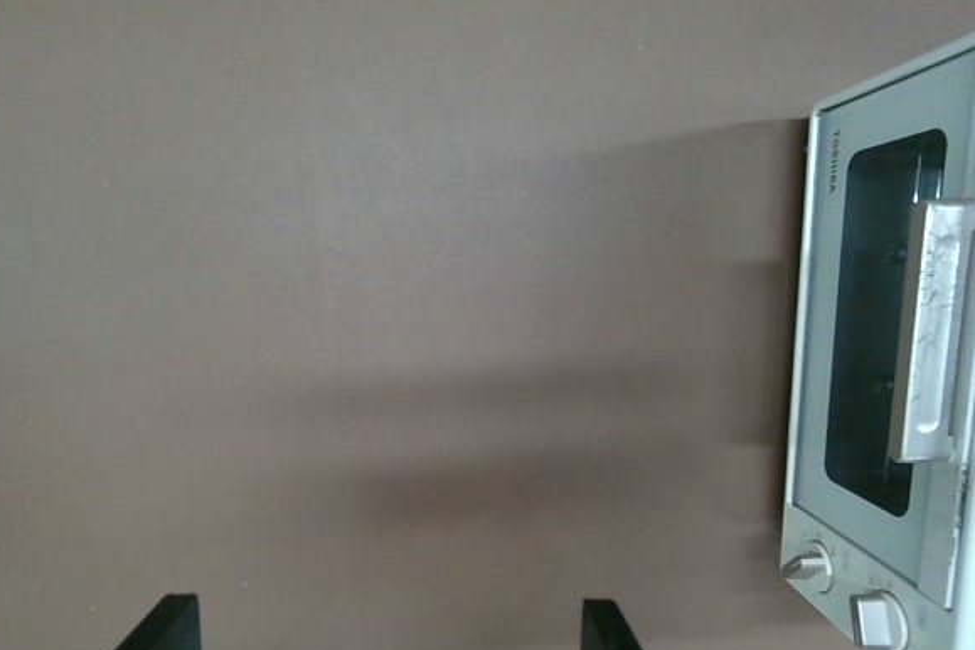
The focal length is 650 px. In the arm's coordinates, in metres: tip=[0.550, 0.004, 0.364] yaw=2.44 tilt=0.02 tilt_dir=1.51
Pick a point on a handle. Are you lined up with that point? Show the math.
Handle: pixel (943, 224)
Going straight down, the gripper lands at: (427, 376)
Gap right in the picture ≈ 0.260 m
Gap up in the picture ≈ 0.098 m
Picture right, in the arm's axes = (cos(yaw), sin(yaw)) = (cos(2.44), sin(2.44)) = (-0.764, 0.645)
Picture up, in the arm's axes = (-sin(yaw), cos(yaw)) = (-0.645, -0.764)
Move = gap right × picture right + gap up × picture up = 0.260 × (-0.764, 0.645) + 0.098 × (-0.645, -0.764) = (-0.262, 0.093) m
New position = tip + move = (0.550, 0.004) + (-0.262, 0.093) = (0.288, 0.097) m
Distance to move = √((-0.262)² + 0.093²) = 0.278 m
Lined up (within 0.02 m)? 0.278 ≥ 0.02, so no
